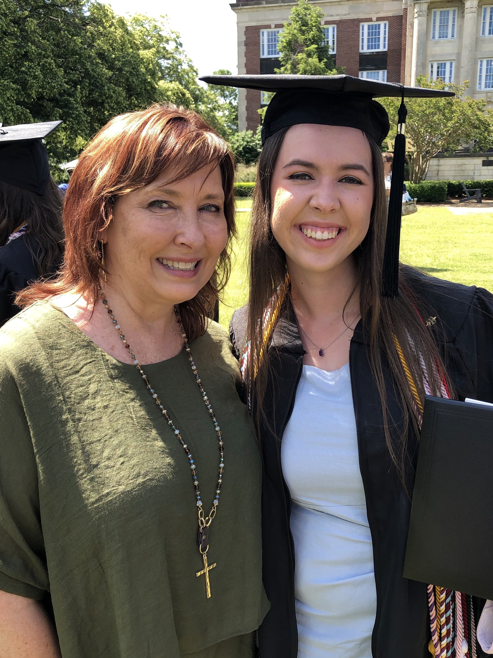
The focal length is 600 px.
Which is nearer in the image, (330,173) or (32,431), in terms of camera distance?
(32,431)

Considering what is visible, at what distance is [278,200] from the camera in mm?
1926

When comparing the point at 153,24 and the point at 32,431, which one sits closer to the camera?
the point at 32,431

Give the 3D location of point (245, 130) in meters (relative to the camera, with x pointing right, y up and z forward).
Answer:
(-0.10, 13.31, 40.77)

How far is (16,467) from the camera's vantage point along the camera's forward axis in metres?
1.27

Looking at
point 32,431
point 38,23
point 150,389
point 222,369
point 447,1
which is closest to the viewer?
point 32,431

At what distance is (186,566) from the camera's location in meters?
1.48

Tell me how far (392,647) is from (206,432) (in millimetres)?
778

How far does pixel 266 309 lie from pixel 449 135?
28322 mm

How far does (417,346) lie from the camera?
1.77 meters

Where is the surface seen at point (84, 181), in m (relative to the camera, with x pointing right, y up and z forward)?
(-0.42, 0.38, 1.55)

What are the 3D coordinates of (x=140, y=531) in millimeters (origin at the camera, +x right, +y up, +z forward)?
(-243, -466, 1357)

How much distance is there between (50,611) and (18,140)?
2.43 m

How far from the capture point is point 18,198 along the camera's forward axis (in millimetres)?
3180

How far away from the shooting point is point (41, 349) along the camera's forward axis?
4.49ft

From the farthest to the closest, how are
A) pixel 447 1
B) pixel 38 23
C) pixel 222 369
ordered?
1. pixel 447 1
2. pixel 38 23
3. pixel 222 369

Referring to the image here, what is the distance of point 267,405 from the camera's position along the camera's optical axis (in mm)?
1832

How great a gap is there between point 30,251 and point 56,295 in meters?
1.59

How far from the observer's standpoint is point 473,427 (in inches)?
55.4

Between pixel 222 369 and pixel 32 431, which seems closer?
pixel 32 431

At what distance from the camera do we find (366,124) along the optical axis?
199 centimetres

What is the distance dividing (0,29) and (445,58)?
2831 centimetres

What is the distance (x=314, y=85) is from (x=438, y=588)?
1.54 m
